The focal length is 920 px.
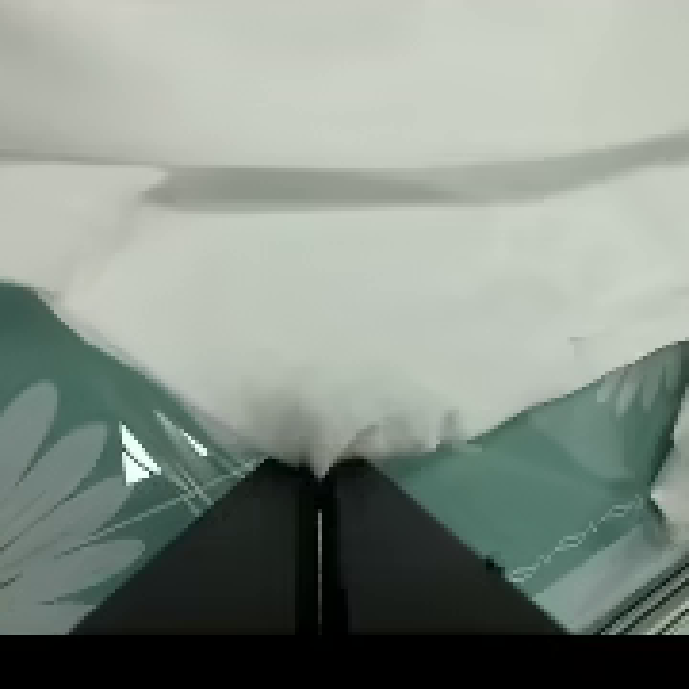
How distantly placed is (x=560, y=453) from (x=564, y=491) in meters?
0.022

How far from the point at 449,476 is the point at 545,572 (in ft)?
0.329

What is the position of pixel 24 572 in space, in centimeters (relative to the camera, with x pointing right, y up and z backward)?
(-8.0, -5.7, -23.1)

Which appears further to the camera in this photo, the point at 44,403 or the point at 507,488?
the point at 507,488

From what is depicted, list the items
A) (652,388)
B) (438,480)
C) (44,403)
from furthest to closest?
1. (652,388)
2. (438,480)
3. (44,403)

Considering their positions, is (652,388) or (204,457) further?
(652,388)

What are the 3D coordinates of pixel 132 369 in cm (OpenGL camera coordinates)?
(-5.3, -0.6, -23.0)

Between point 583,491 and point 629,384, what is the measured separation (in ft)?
0.166

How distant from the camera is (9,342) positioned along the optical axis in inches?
8.12

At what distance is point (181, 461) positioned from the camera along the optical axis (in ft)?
0.824

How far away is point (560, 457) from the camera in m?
0.381

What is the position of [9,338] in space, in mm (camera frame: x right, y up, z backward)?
(-75, 1, -206)

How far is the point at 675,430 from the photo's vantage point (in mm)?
440

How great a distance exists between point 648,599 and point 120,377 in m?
0.356

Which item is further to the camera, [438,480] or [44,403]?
[438,480]

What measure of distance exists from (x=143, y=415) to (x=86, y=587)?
50 millimetres

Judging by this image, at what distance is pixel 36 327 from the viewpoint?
20.9cm

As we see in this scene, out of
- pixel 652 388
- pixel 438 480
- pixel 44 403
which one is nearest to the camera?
pixel 44 403

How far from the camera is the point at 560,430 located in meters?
0.373

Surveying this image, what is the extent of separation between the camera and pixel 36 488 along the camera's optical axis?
225 mm

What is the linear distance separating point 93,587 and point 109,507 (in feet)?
0.079

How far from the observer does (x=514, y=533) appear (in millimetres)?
378

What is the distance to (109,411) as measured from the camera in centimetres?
23.0
